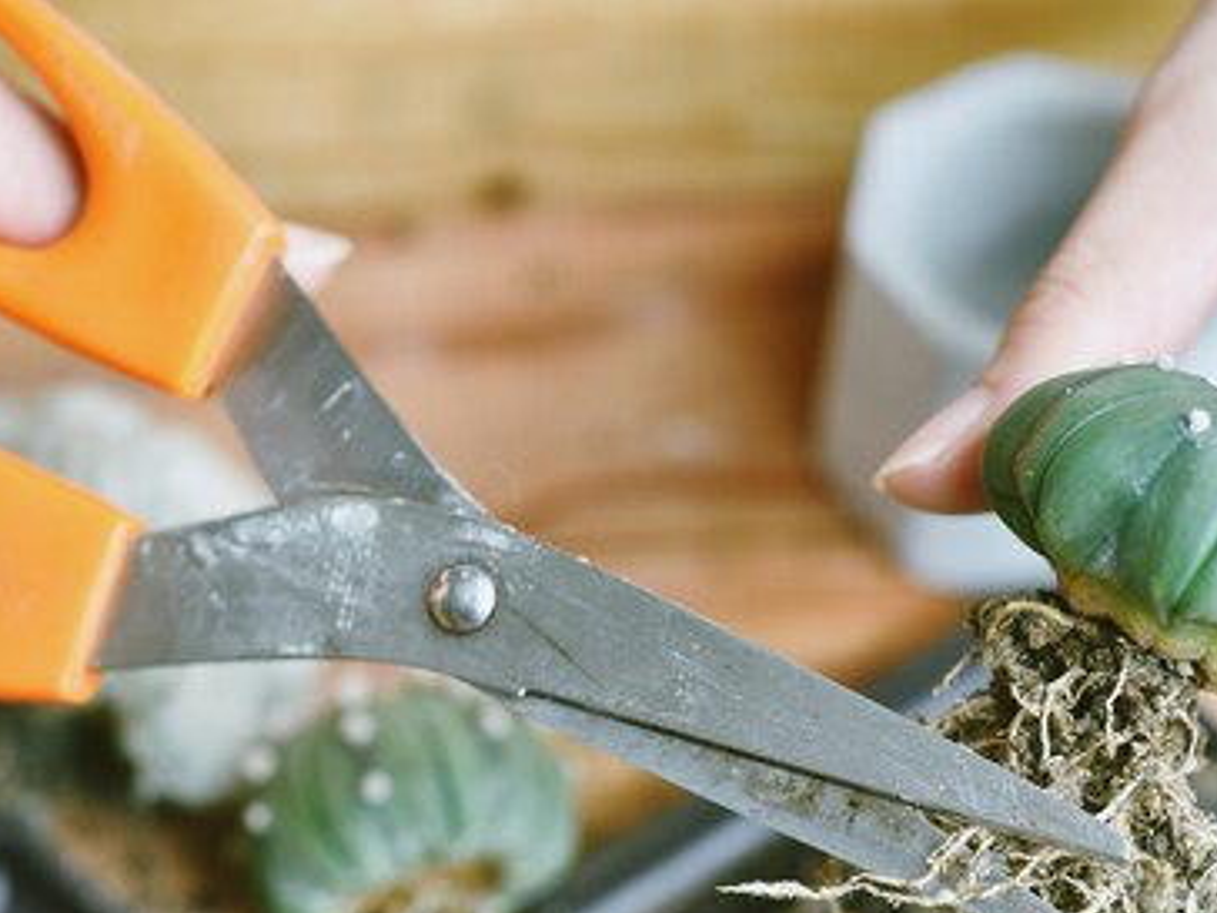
<question>From where this photo was taken, how far away is the white ceramic pot seen at column 964, row 282? Use inches.</question>
<answer>23 inches.</answer>
<question>From where the camera sits, does the metal scissor blade seen at column 543, row 650 lie nearer than point column 539, row 907?</question>
<answer>Yes.</answer>
<question>Give me the depth of point column 349, row 784. Use inches.</question>
<answer>21 inches.</answer>
